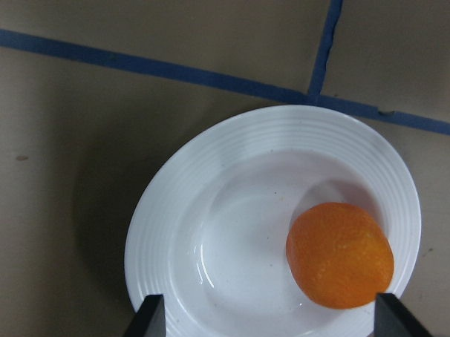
Suppose you drive the end effector forward by 0.039 metres. Would you still come up short of the orange at (338, 254)? yep
Suppose you drive the end effector forward by 0.05 metres. Would you still come up short of the white round plate at (215, 214)? yep
Sideways move to line up with the white round plate at (215, 214), please. Tell me briefly. Should be 0.030 metres left.
Work out whether, in its camera frame, the gripper shifts up or down to point straight at the white round plate at (215, 214). Tell me briefly. Up, in its own frame.
Looking at the image, is the orange at (338, 254) situated on the gripper's left or right? Tell me briefly. It's right for the orange at (338, 254).
